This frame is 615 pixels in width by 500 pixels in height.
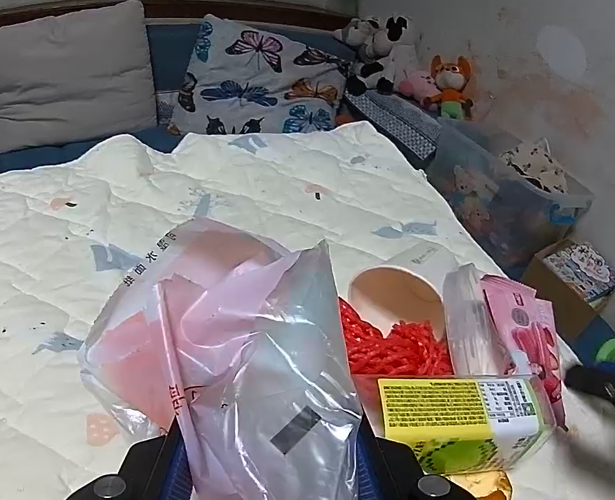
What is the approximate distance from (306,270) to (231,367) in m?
0.038

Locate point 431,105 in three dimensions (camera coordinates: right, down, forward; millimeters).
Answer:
(450, -525, 1429)

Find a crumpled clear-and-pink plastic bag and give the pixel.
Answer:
(248, 377)

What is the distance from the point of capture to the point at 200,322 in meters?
0.112

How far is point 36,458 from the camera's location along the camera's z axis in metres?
0.181

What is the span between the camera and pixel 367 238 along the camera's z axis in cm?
42.3

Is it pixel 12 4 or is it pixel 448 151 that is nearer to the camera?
pixel 448 151

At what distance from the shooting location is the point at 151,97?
1354 millimetres

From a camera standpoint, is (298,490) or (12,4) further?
(12,4)

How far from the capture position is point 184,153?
19.40 inches

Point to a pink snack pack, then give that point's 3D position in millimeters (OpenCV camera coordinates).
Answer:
(524, 335), at (167, 60, 289)

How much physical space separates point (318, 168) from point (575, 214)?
0.854 m

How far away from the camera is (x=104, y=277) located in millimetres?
306

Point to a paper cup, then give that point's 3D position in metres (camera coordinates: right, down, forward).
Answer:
(396, 290), at (0.061, 0.027, 0.286)

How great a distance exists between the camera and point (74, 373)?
232mm

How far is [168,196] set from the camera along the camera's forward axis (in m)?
0.415

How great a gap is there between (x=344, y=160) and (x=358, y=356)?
14.44 inches

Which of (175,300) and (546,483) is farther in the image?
(546,483)

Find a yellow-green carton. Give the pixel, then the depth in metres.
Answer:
[462,411], 0.200 metres

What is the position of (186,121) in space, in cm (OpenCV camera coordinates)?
(-40.6, -45.1, 137.8)

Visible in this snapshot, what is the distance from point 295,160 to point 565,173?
37.58 inches
